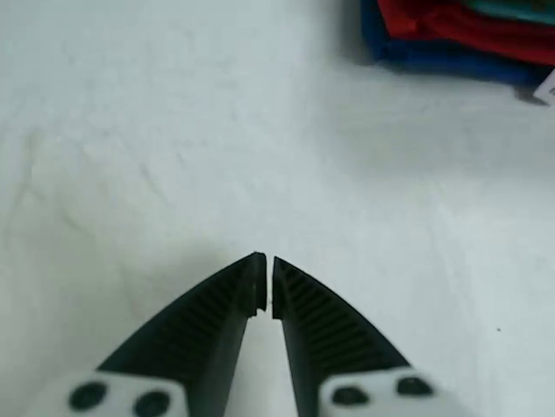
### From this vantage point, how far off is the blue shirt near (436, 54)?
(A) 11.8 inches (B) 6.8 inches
B

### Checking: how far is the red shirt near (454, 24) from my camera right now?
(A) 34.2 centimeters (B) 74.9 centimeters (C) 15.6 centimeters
C

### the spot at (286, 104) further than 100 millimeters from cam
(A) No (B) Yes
B

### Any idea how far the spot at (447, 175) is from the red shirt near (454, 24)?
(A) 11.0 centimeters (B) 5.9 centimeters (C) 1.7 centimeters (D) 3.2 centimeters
B

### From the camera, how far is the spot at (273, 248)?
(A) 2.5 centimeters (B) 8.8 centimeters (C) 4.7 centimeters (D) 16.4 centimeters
D

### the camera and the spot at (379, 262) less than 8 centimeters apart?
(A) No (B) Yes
A

